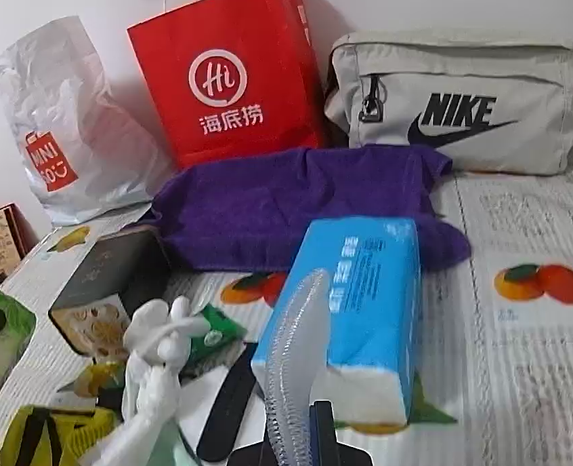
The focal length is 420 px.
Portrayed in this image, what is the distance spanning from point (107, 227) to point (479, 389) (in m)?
0.56

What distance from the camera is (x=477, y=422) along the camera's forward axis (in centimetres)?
21.6

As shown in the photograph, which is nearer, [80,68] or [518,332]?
[518,332]

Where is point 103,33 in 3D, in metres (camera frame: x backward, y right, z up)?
(-0.651, -0.329, 0.377)

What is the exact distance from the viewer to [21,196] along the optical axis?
878mm

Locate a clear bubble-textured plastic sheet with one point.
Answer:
(294, 334)

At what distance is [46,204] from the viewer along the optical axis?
0.65 m

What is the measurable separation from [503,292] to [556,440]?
0.456ft

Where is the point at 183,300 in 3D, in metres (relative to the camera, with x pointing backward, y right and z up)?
(-0.346, -0.088, -0.055)

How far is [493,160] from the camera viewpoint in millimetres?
471

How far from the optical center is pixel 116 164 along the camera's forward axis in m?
0.59

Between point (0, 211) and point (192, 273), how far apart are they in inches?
30.14

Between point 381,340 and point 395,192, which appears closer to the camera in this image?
point 381,340

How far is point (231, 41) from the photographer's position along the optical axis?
20.54 inches

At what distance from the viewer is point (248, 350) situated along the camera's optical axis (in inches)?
11.44

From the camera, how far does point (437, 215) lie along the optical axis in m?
0.42

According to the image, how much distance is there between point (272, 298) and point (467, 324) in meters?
0.17

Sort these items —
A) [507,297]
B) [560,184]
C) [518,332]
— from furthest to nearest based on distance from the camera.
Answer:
[560,184]
[507,297]
[518,332]
